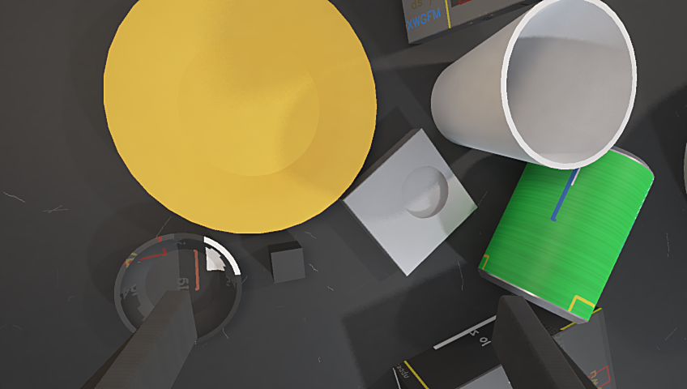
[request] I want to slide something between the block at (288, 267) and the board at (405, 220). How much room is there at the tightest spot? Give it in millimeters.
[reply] 39
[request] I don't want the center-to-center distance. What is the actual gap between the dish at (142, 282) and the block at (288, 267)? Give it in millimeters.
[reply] 19
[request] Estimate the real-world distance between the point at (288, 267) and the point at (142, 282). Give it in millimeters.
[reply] 86
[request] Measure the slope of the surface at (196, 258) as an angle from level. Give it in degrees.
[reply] 0
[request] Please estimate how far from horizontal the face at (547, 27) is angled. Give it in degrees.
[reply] 81
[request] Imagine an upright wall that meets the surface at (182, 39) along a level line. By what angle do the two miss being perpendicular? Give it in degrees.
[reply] 28
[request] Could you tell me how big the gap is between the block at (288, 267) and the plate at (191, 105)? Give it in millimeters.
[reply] 13
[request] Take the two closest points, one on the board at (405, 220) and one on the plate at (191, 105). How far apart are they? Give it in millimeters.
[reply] 7
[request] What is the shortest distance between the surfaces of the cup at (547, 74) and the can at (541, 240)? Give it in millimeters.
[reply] 14
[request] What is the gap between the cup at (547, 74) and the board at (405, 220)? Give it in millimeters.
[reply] 14
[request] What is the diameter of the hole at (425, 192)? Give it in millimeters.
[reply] 36
